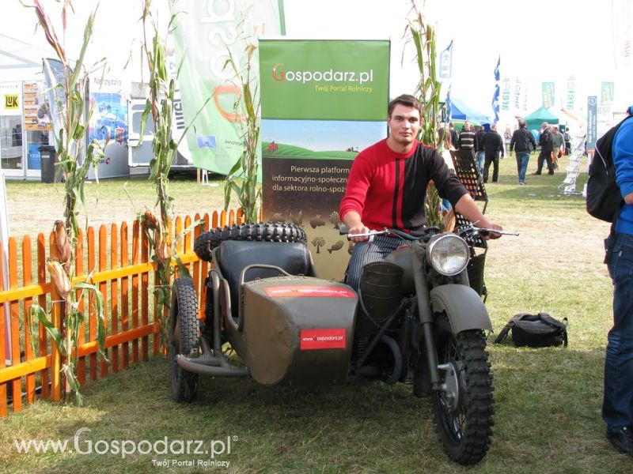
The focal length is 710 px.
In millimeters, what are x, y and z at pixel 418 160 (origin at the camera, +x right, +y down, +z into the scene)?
(637, -475, 4406)

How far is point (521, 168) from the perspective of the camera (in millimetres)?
23469

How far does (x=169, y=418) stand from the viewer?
422 cm

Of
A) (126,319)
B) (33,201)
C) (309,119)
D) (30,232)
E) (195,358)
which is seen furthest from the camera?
(33,201)

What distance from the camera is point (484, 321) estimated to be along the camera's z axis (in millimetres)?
3332

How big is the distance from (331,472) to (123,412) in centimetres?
147

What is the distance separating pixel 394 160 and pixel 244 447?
1.91 meters

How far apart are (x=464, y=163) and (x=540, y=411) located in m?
1.70

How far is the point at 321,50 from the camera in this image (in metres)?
5.94

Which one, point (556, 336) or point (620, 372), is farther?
point (556, 336)

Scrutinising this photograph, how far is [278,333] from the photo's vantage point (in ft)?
11.6

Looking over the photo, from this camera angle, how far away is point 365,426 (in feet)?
13.4

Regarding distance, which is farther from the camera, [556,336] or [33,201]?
[33,201]

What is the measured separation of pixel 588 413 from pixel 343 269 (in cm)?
249

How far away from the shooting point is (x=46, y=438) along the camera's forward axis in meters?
3.85

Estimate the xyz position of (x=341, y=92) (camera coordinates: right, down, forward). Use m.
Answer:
(0.21, -1.23, 5.98)

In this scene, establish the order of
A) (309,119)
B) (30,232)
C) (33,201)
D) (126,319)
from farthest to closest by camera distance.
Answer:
(33,201) → (30,232) → (309,119) → (126,319)

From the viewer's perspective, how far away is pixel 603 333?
6.15 meters

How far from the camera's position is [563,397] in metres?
4.61

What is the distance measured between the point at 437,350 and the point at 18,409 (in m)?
2.49

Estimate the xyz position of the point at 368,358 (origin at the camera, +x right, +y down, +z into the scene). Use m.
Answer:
(0.29, 0.68, 3.98)

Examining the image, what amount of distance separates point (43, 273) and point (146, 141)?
1804 centimetres

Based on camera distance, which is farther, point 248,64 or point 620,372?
point 248,64
